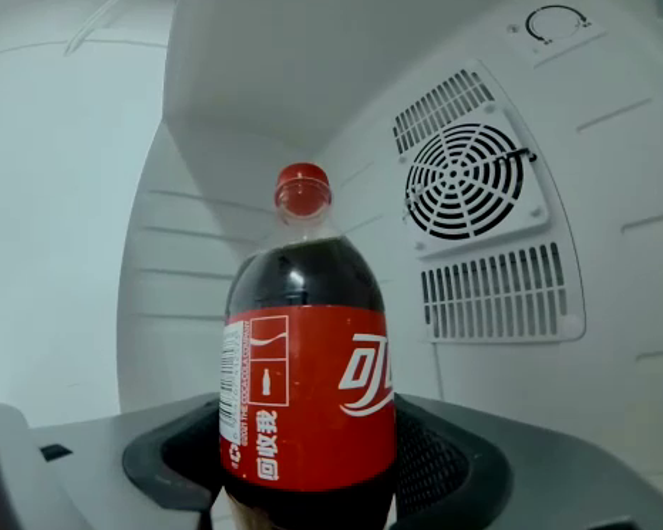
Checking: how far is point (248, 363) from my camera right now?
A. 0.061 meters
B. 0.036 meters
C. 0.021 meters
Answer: A. 0.061 meters
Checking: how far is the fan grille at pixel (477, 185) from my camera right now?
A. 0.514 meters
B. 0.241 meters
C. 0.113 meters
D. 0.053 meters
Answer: C. 0.113 meters
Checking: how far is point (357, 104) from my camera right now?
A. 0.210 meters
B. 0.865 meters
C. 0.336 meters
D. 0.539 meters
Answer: A. 0.210 meters
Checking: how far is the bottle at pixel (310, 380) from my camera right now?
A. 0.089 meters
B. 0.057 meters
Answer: B. 0.057 meters
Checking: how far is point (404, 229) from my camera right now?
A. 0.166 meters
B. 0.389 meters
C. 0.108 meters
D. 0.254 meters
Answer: A. 0.166 meters
